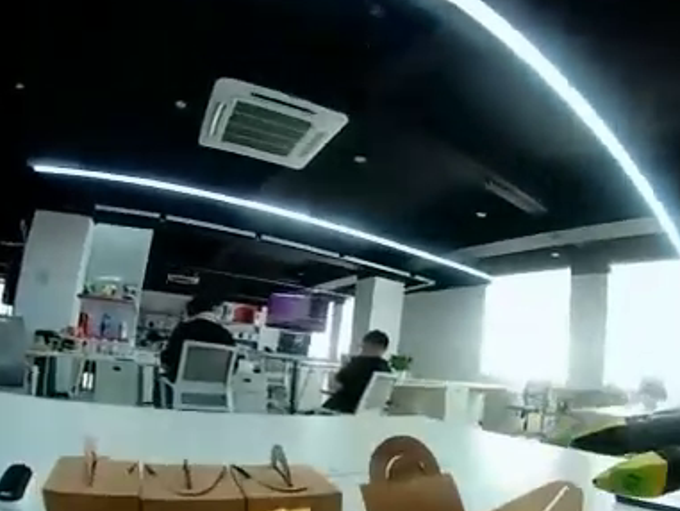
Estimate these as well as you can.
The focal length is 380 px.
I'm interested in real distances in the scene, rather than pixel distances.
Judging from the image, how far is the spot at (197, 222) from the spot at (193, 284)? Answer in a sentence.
In the real scene, the spot at (197, 222) and the spot at (193, 284) are separated by 1.36 meters, point to point.
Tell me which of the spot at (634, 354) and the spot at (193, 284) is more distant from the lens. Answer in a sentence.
Of the spot at (634, 354) and the spot at (193, 284), the more distant from the viewpoint is the spot at (193, 284).
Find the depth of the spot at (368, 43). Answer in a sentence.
The estimated depth of the spot at (368, 43) from the camera is 2.11 meters.
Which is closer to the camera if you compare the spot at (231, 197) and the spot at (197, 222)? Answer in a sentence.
Depth-wise, of the spot at (231, 197) and the spot at (197, 222), the nearer is the spot at (231, 197).
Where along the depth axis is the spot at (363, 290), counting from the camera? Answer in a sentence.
From the look of it, the spot at (363, 290) is 5.86 meters from the camera.
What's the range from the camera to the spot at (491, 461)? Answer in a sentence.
Seen from the camera, the spot at (491, 461) lies at a depth of 0.71 meters.
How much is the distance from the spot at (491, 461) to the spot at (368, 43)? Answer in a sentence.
The spot at (491, 461) and the spot at (368, 43) are 2.30 meters apart.
